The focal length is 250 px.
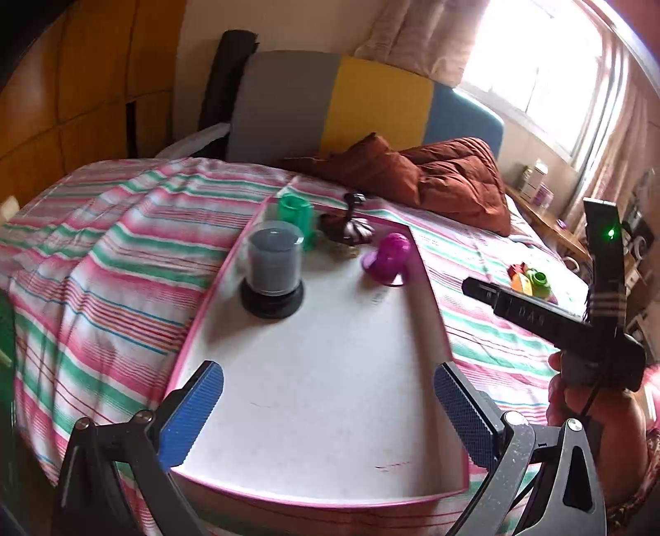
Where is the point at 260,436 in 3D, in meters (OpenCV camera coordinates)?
(-0.043, 0.095, 0.139)

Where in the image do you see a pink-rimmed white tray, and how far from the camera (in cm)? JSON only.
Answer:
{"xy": [429, 297], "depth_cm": 22.9}

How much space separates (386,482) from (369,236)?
0.234 meters

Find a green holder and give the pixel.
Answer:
(297, 219)

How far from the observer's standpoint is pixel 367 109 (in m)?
0.764

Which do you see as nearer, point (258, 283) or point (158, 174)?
point (258, 283)

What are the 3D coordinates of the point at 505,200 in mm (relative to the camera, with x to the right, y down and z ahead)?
(461, -228, 508)

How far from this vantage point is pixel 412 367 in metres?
0.198

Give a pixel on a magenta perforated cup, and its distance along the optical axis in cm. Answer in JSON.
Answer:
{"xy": [390, 258], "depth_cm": 25.9}

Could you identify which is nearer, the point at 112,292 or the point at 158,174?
the point at 112,292

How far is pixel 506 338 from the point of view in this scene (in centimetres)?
25.3

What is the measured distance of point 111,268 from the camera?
0.210 metres

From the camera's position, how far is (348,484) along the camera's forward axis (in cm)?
12.5

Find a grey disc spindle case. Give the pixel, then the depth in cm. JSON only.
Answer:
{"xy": [272, 268], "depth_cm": 18.2}

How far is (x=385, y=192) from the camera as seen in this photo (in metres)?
0.422

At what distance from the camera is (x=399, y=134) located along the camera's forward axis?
0.807 metres

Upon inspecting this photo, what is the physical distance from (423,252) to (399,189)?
148mm

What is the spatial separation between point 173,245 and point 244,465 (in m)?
0.244

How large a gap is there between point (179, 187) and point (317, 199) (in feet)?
0.778

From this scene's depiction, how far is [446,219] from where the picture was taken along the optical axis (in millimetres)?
450

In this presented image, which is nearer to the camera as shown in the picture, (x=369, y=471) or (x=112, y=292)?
(x=369, y=471)
